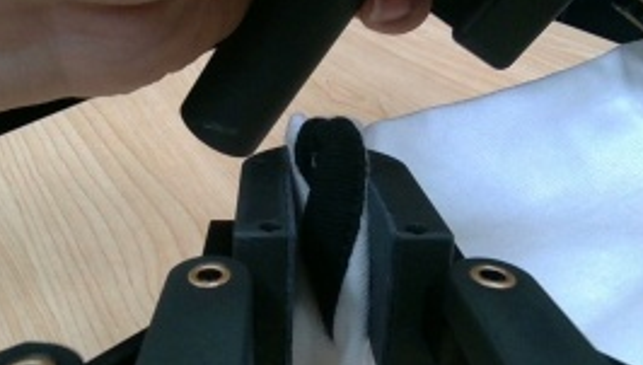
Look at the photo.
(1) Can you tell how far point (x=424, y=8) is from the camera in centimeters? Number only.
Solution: 11
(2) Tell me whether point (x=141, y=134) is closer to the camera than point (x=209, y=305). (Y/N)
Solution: N
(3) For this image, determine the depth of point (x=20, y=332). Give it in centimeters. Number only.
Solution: 24
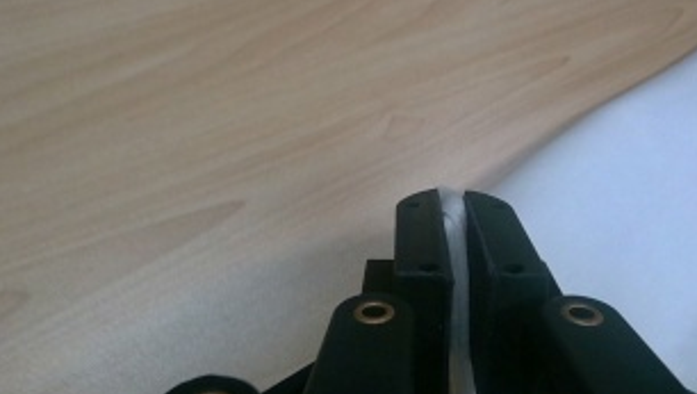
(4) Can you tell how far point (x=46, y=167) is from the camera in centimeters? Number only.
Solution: 19
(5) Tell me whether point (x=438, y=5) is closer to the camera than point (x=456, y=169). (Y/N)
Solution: N
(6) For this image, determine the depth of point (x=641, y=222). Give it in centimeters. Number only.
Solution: 19
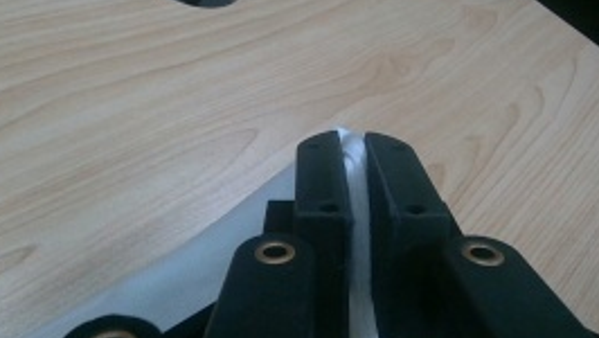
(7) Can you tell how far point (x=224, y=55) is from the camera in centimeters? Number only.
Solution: 24
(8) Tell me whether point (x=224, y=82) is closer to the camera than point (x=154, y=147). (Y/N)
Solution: N
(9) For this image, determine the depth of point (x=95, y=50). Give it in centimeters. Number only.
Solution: 22
